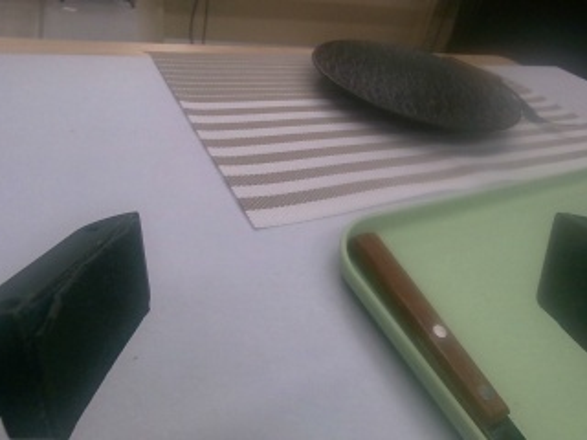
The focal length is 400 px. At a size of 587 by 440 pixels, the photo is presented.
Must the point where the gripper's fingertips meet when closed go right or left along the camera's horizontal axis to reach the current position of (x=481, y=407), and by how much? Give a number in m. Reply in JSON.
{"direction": "right", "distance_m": 0.056}

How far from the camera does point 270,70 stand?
39.5cm

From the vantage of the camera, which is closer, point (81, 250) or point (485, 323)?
point (81, 250)

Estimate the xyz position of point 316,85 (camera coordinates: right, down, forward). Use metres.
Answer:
(0.022, -0.131, 0.385)

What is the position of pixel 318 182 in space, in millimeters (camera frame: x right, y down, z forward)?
(16, -24, 255)

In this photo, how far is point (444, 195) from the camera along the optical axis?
27.3cm

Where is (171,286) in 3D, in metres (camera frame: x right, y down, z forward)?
(-0.053, 0.029, 0.173)

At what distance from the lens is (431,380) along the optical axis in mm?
147

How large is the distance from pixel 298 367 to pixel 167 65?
1.000ft

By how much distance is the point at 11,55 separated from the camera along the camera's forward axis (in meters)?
0.31

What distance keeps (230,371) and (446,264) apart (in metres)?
0.13

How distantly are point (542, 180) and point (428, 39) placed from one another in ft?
5.71

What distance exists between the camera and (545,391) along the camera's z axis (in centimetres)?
16.3

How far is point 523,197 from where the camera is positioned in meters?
0.28

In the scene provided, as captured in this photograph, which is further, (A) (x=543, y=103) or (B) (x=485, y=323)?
(A) (x=543, y=103)

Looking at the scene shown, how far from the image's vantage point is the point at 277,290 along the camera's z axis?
18.2cm

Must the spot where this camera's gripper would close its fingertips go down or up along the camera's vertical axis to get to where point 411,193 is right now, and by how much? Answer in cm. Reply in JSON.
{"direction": "up", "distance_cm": 2.4}

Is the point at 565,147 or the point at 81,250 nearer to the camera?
the point at 81,250

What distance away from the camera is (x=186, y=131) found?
27.3 cm

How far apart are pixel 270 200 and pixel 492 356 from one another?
0.14 meters

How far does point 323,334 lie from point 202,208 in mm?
95

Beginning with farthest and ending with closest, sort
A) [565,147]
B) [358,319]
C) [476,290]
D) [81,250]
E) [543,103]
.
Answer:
[543,103]
[565,147]
[476,290]
[358,319]
[81,250]

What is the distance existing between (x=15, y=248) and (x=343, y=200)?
170mm

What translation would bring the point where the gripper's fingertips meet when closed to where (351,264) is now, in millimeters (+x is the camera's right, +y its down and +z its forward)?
(14, 14, 70)

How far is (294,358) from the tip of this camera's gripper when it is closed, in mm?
67

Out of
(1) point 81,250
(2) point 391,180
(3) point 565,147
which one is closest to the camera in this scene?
(1) point 81,250

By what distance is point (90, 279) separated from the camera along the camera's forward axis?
0.07m
